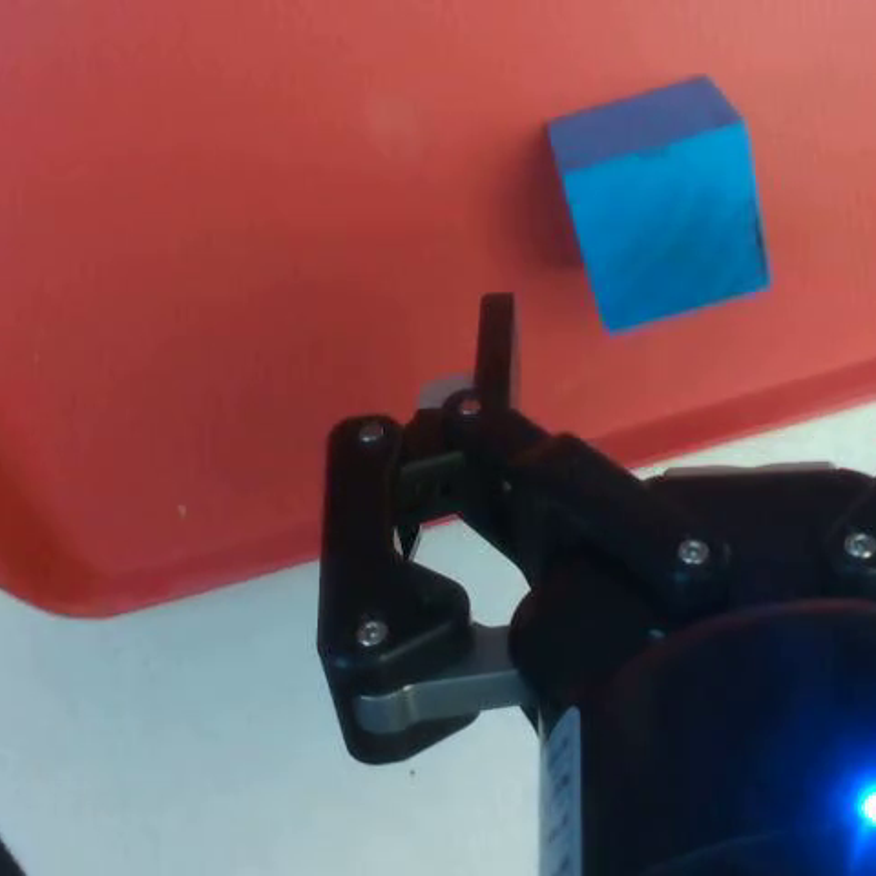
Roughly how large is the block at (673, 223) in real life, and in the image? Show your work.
True span ≈ 6.6 cm
Endpoints: (637, 96), (698, 310)
Span in pixels = √((698 - 637)² + (310 - 96)²) = 223 px
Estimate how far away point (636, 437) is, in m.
0.392
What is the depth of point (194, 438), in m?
0.379
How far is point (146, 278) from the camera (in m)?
0.346
